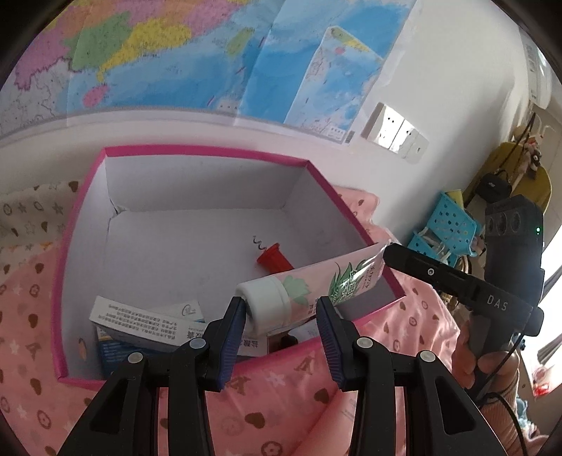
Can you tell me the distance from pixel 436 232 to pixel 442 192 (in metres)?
0.170

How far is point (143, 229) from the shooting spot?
24.0cm

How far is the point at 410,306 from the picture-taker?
1.120ft

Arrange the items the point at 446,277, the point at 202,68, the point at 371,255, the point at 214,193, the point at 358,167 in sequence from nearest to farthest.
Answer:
the point at 446,277
the point at 371,255
the point at 202,68
the point at 214,193
the point at 358,167

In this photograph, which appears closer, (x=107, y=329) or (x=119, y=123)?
(x=107, y=329)

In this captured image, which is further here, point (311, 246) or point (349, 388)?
point (311, 246)

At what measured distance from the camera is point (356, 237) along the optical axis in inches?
9.71

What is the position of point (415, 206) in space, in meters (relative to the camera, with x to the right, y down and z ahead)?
(0.482, -0.146, 0.667)

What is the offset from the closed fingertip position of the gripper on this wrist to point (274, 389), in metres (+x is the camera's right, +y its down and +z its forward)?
(-0.007, 0.109, 0.053)

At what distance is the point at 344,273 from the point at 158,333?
127 mm

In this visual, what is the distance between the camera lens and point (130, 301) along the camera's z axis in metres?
0.180

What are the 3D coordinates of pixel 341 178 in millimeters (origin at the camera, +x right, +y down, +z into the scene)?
(127, -146, 429)

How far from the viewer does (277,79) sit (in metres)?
0.225

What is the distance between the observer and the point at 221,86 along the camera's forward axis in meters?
0.207

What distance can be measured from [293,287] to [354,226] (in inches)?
6.14

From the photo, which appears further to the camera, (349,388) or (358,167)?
(358,167)

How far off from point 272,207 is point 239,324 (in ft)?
0.942

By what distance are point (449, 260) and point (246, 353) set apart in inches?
46.53

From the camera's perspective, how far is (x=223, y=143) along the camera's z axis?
0.903ft

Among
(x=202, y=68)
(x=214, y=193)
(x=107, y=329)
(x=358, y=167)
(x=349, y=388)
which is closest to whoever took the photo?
(x=349, y=388)

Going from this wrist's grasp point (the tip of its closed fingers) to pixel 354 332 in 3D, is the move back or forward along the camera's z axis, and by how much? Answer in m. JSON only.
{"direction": "back", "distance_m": 0.046}

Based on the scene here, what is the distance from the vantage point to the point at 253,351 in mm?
112

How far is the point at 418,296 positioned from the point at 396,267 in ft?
1.039

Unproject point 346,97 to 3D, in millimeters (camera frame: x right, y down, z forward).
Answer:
(107, -246, 281)

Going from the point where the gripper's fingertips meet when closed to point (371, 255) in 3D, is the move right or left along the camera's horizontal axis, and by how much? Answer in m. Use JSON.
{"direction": "right", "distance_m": 0.070}

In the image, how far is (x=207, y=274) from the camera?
0.241 m

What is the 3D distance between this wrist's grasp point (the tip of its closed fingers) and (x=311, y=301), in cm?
1.9
